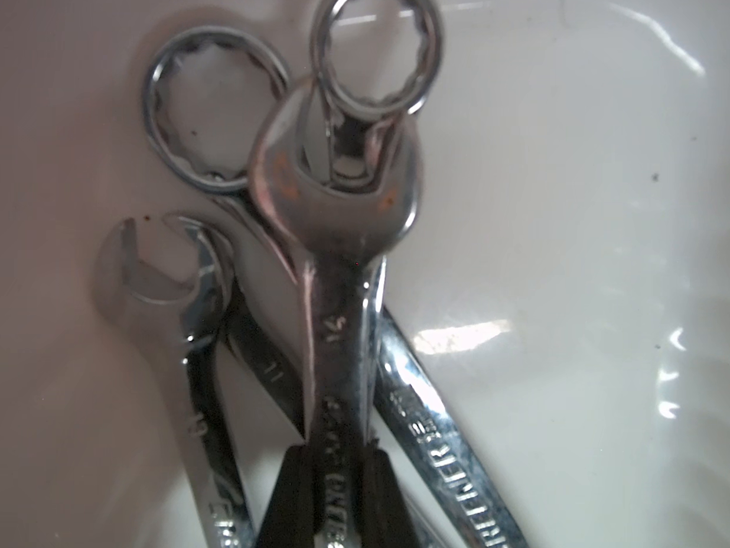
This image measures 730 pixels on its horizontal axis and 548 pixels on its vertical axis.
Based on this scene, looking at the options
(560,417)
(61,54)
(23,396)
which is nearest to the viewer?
(61,54)

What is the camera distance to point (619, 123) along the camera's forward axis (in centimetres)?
8.6

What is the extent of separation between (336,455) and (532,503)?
70mm

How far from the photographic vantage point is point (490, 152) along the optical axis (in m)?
0.085

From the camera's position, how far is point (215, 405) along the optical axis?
98mm

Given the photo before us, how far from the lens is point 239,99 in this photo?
0.076 metres

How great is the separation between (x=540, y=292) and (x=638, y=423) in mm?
48

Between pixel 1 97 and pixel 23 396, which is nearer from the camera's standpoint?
pixel 1 97

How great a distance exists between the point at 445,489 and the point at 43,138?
0.410ft

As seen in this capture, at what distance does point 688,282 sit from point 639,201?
24mm

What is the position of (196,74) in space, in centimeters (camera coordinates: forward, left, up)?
(7.4, 3.4, 3.7)

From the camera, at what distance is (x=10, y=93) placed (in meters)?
0.072

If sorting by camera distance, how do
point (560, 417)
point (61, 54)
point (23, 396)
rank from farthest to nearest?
point (560, 417), point (23, 396), point (61, 54)

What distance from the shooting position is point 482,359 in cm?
10.5

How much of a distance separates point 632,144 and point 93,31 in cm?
11.2

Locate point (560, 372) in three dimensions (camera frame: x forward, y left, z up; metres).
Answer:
(0.108, -0.050, -0.023)

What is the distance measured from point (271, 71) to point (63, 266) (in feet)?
0.203

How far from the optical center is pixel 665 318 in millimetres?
103

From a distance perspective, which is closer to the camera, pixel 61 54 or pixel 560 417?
pixel 61 54

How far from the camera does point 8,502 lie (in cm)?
10.0

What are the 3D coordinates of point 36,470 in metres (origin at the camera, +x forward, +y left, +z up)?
(0.099, 0.084, -0.047)

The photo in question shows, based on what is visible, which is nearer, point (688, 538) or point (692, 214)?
point (692, 214)

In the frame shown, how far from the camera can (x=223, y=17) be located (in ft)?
0.235
